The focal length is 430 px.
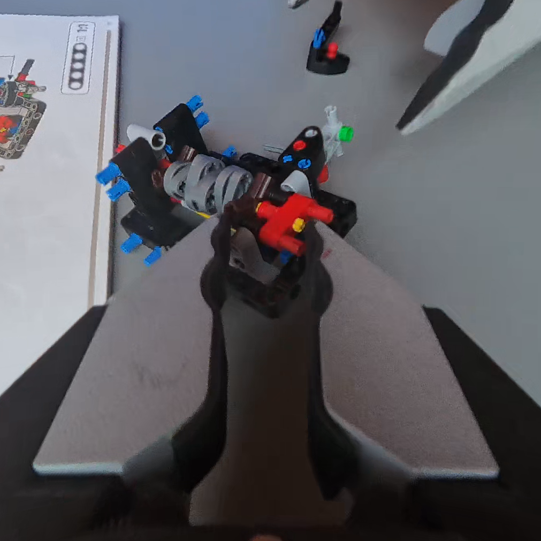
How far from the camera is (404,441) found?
0.222 ft

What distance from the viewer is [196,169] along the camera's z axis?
0.534 ft

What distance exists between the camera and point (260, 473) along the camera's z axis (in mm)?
153

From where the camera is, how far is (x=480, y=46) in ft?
0.530

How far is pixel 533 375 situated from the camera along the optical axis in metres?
0.180

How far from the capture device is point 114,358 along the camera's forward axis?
0.268 feet

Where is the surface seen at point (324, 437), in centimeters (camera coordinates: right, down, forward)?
(0.9, 2.8, 7.3)

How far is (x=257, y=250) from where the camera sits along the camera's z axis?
15.3 centimetres

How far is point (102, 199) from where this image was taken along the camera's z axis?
0.196 metres

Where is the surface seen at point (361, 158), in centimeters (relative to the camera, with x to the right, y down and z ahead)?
(4.9, -6.0, 22.9)

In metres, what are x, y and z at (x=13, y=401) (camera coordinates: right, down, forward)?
(-0.043, 0.022, 0.073)

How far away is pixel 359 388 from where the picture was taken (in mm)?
76
